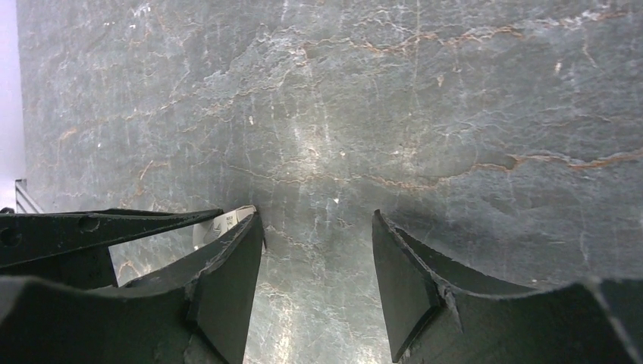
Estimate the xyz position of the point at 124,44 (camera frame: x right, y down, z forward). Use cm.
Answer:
(-18.7, -13.3, 31.1)

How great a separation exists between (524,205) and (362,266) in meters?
0.078

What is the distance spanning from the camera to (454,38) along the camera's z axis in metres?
0.130

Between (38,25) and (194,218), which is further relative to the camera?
(38,25)

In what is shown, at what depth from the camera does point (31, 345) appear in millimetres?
35

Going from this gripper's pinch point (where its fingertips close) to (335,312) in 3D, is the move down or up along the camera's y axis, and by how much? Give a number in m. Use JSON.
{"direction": "down", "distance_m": 0.054}

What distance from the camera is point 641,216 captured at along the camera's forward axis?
0.101 metres

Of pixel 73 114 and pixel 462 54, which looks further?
pixel 73 114

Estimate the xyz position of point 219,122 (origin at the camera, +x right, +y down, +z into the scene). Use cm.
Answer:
(-7.0, -4.2, 22.9)

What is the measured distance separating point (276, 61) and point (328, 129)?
0.183ft

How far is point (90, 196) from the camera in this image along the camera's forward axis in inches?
15.97

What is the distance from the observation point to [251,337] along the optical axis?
226 millimetres

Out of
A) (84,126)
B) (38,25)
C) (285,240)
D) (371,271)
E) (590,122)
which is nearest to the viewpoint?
(590,122)

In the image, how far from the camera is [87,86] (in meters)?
0.382

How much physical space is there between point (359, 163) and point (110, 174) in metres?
0.318

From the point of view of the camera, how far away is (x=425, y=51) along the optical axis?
0.137 meters

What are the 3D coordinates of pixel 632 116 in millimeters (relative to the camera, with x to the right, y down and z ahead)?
(96, -21, 100)

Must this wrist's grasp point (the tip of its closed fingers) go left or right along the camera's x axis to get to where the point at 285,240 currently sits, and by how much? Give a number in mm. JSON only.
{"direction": "left", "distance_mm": 19}

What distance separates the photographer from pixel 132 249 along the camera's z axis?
1.112 feet

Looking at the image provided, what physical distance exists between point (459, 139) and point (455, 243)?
4.3 cm

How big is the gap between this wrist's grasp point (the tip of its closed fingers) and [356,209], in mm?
25

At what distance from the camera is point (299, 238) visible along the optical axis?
0.625 feet

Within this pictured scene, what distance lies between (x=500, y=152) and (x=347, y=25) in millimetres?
92

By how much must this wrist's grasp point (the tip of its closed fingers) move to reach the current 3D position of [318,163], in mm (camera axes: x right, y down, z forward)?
(1, -27, 27)

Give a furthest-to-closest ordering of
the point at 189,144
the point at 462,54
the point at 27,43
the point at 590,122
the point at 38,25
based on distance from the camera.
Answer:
the point at 27,43
the point at 38,25
the point at 189,144
the point at 462,54
the point at 590,122

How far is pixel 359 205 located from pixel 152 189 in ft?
0.729
